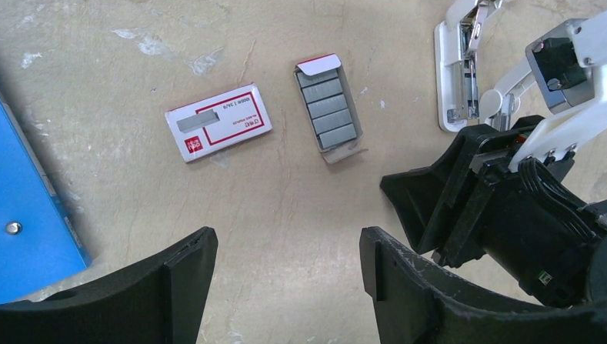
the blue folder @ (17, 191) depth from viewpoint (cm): 20
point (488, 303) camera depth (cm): 7
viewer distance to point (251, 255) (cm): 26
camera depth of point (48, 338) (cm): 5
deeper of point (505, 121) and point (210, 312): point (505, 121)
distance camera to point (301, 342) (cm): 28
